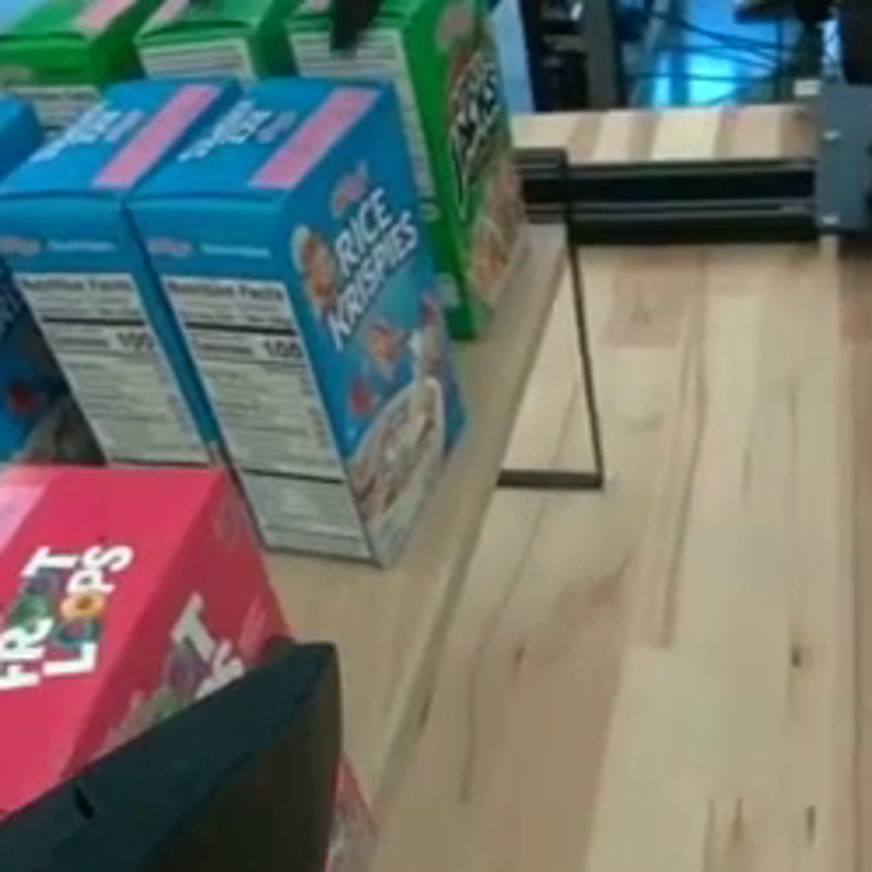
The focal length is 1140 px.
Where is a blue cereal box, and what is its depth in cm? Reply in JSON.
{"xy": [274, 215], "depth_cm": 26.4}
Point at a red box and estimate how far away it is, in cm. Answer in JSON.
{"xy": [96, 607], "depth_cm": 17.3}
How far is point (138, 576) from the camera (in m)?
0.178
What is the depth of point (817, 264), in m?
0.688
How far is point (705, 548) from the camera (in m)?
0.532
